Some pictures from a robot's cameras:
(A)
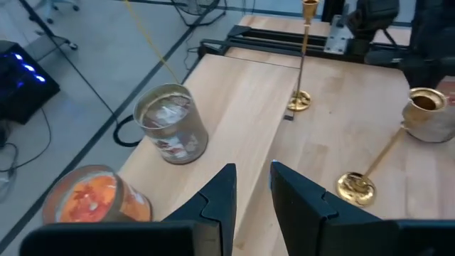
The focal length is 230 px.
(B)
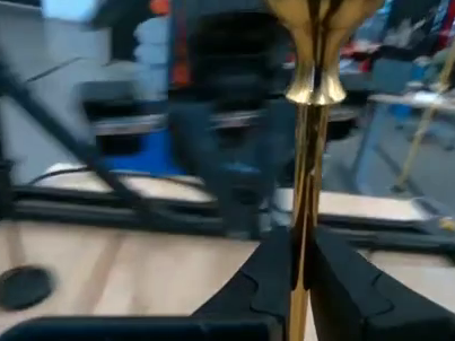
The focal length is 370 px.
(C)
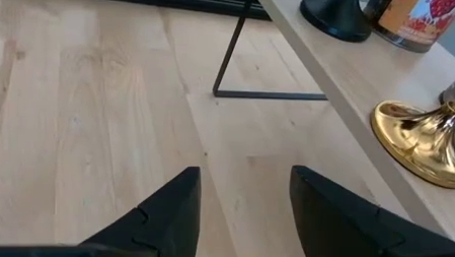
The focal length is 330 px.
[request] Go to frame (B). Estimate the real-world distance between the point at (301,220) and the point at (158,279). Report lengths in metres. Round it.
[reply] Estimated: 0.4 meters.
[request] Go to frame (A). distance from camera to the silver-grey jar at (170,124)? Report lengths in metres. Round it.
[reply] Depth: 0.3 meters.
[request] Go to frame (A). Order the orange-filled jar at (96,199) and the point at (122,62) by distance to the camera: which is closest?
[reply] The orange-filled jar at (96,199), by the look of it.
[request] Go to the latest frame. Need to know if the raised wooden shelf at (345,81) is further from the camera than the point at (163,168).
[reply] no
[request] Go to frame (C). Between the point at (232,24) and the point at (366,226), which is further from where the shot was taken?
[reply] The point at (232,24) lies farther out.
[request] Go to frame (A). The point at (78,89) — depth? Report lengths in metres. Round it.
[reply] The camera is 2.1 meters from the point at (78,89).
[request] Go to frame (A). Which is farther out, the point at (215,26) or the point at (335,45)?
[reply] The point at (215,26) is farther.
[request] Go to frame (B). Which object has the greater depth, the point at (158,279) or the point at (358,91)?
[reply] It's the point at (158,279).
